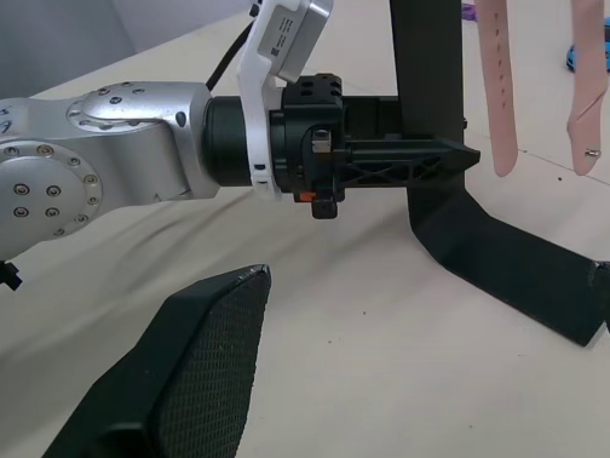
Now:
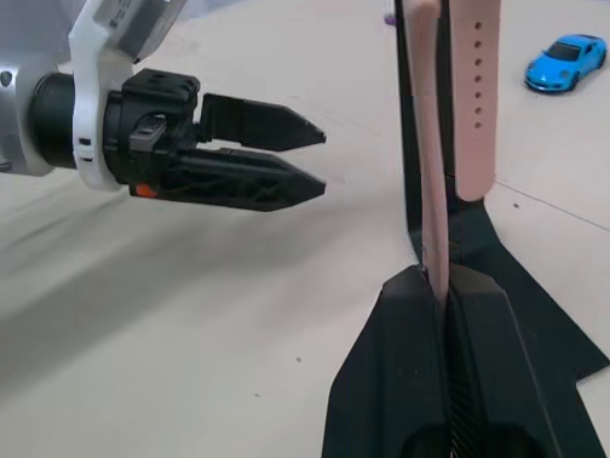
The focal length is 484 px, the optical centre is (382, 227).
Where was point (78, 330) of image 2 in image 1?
[164, 289]
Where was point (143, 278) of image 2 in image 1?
[217, 245]
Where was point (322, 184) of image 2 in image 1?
moved
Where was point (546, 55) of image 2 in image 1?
hidden
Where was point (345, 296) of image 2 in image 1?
[400, 260]
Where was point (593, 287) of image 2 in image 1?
out of view
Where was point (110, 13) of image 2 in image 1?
moved
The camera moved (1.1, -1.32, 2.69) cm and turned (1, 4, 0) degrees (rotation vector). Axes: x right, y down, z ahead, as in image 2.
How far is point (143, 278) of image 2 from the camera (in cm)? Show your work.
Match in image 1: (217, 245)
Lens distortion: small
Without the rotation = (217, 245) rotated by (-1, -4, 0) degrees = (178, 254)
Parallax in x = 178 − 143 = 35 px
Pixels from centre = 178 − 382 = -204 px
Depth = (focal length × move right − pixels from centre × move ahead) ÷ parallax = (484 × 1.1 − (-204) × 2.69) ÷ 35 = (532.4 − (-548.76)) ÷ 35 = 1081.16 ÷ 35 = 30.9 cm
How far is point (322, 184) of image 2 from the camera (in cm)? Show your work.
Match in image 1: it moved, so can't triangulate
Depth ≈ 25.7 cm
